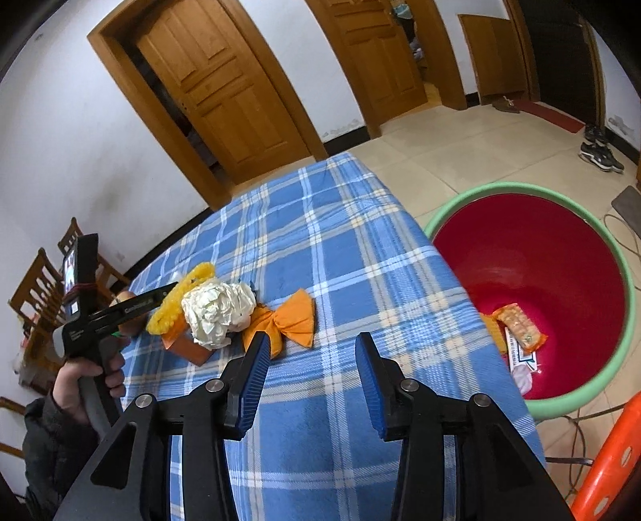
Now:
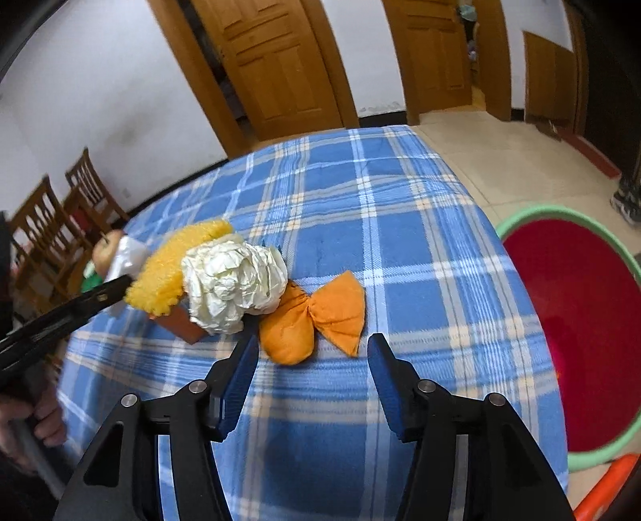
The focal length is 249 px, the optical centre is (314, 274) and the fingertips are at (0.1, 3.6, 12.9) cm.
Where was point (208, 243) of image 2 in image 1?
[197, 287]
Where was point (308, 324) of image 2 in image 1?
[274, 330]
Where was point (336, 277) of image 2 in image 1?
[293, 294]
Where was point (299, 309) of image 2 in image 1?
[266, 322]
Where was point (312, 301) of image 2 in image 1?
[275, 314]
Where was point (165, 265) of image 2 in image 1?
[170, 308]
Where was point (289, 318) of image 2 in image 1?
[260, 329]
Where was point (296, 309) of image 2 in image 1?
[264, 322]
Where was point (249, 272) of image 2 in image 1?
[225, 301]
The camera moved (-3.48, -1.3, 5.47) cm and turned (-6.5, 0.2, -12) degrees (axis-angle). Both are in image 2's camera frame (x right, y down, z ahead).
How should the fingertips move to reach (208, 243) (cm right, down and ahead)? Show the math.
Same point in image 1: (197, 287)
Lens distortion: too large to triangulate
Estimated depth ≈ 12.8 cm
Right of the camera ≈ -5.9 cm
Down from the camera ≈ -1.7 cm
Offset = (right, down, depth) − fingertips = (-5.9, -1.7, 12.8) − (0.1, 3.6, 12.9) = (-6.0, -5.3, -0.1) cm
Is that point where the fingertips would close? no
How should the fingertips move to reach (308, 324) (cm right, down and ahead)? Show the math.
Same point in image 1: (274, 330)
Lens distortion: small
Corrected for the turn = (274, 330) rotated by (6.5, -0.2, 12) degrees = (266, 292)
Disparity in x = 266 − 308 = -42 px
Pixels from centre = 266 − 314 = -48 px
Depth = (focal length × move right − pixels from centre × move ahead) ÷ disparity = (249 × (-3.48) − (-48) × 5.47) ÷ (-42) = (-866.52 − (-262.56)) ÷ (-42) = -603.96 ÷ (-42) = 14.4 cm
Right of the camera = (x − centre x) × depth ÷ focal length = (308 − 314) × 14.4 ÷ 249 = -0.3 cm
Down from the camera = (y − centre y) × depth ÷ focal length = (324 − 274) × 14.4 ÷ 249 = 2.9 cm
Offset = (right, down, depth) − fingertips = (-0.3, 2.9, 14.4) − (0.1, 3.6, 12.9) = (-0.4, -0.7, 1.5) cm
Is that point where the fingertips would close? no
